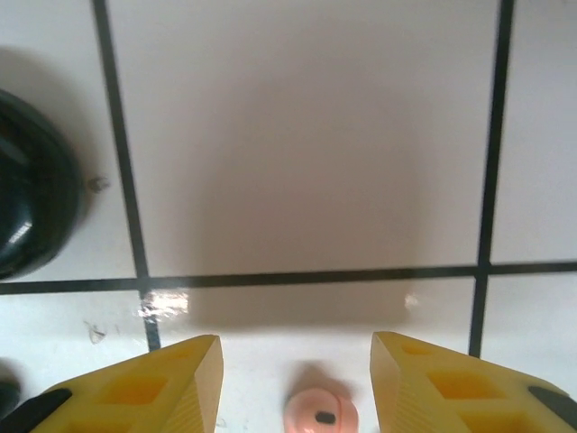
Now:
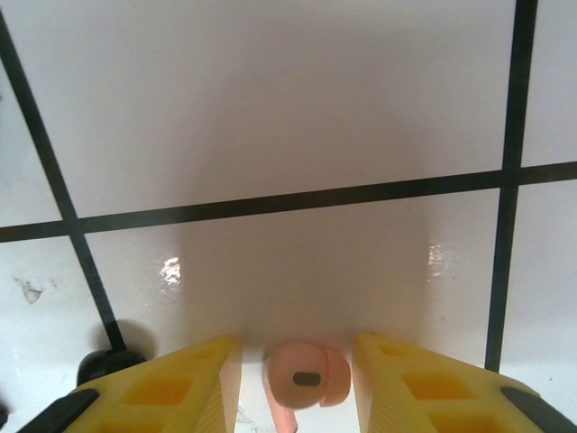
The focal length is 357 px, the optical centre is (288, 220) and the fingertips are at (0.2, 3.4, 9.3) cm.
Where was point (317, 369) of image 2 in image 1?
[332, 410]
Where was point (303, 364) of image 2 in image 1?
[321, 406]
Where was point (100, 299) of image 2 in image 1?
[153, 343]
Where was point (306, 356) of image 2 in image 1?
[323, 399]
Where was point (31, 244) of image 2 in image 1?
[105, 295]
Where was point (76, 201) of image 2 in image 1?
[150, 263]
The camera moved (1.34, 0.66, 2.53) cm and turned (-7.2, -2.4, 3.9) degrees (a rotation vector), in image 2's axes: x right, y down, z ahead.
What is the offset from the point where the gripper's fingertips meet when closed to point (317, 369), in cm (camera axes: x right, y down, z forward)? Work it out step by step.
Match in image 1: (332, 410)
Lens distortion: small
Without the rotation = (332, 410) rotated by (7.2, 2.4, -3.9) degrees = (355, 353)
Disparity in x = 355 - 317 = 38 px
Pixels from centre = 355 - 288 = 67 px
Depth = (focal length * move right - pixels from centre * move ahead) / disparity = (357 * 1.34 - 67 * 2.53) / 38 = (478.38 - 169.51) / 38 = 308.87 / 38 = 8.1 cm
Right of the camera = (x - centre x) * depth / focal length = (317 - 288) * 8.1 / 357 = 0.7 cm
Down from the camera = (y - centre y) * depth / focal length = (369 - 220) * 8.1 / 357 = 3.4 cm
Offset = (right, down, depth) - fingertips = (0.7, 3.4, 8.1) - (0.2, 3.4, 9.3) = (0.5, 0.0, -1.2) cm
Between the fingers? yes
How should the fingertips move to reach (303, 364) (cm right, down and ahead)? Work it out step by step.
Match in image 1: (321, 406)
Lens distortion: small
Without the rotation = (321, 406) rotated by (7.2, 2.4, -3.9) degrees = (344, 350)
Disparity in x = 344 - 303 = 41 px
Pixels from centre = 344 - 288 = 56 px
Depth = (focal length * move right - pixels from centre * move ahead) / disparity = (357 * 1.34 - 56 * 2.53) / 41 = (478.38 - 141.68) / 41 = 336.7 / 41 = 8.2 cm
Right of the camera = (x - centre x) * depth / focal length = (303 - 288) * 8.2 / 357 = 0.3 cm
Down from the camera = (y - centre y) * depth / focal length = (364 - 220) * 8.2 / 357 = 3.3 cm
Offset = (right, down, depth) - fingertips = (0.3, 3.3, 8.2) - (0.2, 3.4, 9.3) = (0.1, -0.1, -1.1) cm
Between the fingers? yes
